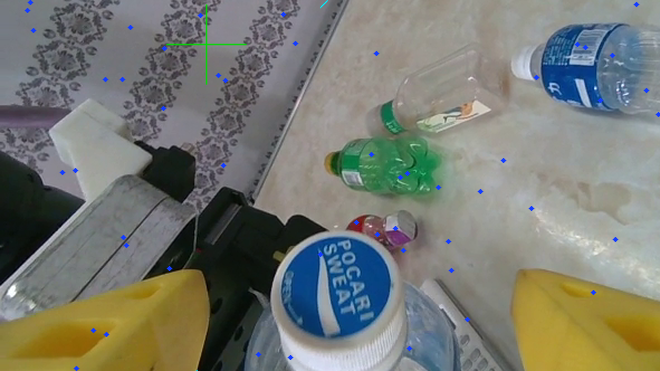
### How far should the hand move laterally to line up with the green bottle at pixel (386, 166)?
Looks like 3 centimeters right.

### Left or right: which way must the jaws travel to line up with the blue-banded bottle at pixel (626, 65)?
I'm going with right.

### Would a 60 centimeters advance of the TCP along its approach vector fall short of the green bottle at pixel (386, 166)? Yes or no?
no

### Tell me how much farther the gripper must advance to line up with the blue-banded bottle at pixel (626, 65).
Estimated 21 centimeters.

